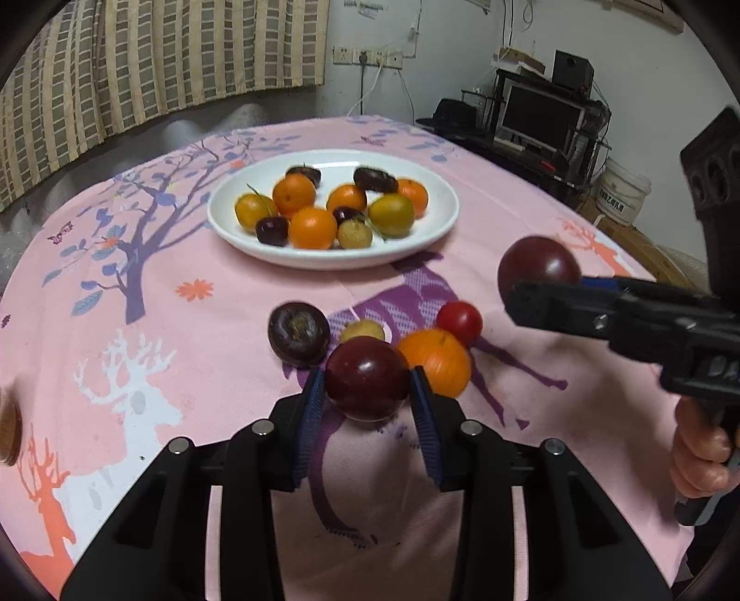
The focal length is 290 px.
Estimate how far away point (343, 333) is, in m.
0.165
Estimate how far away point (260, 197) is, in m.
0.230
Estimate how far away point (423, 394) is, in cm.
10.2
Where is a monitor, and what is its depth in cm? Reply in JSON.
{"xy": [541, 118], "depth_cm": 97.9}
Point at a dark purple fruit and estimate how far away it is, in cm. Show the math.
Pixel: (299, 333)
Edge pixels: (299, 301), (299, 368)
Span in the image = 368 - 301 = 67 px
Physical span ≈ 3.9 cm
Distance from the camera = focal length · physical span / span in the image = 290 · 3.9 / 67 = 16.9 cm
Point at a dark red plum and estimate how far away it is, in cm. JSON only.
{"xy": [366, 377], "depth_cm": 11.2}
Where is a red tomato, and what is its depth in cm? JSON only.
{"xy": [459, 321], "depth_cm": 16.7}
